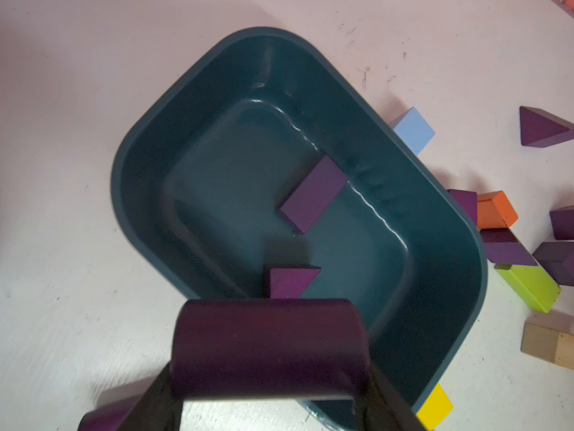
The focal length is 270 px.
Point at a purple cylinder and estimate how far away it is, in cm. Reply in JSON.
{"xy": [252, 348], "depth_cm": 8.3}
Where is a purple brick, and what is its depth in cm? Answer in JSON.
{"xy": [311, 197], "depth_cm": 22.2}
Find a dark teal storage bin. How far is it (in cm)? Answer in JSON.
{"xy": [262, 108], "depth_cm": 23.3}
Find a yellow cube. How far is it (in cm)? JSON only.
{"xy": [437, 407], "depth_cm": 21.8}
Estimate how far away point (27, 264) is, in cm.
19.7
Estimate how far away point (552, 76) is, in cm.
30.4
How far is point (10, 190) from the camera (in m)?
0.20
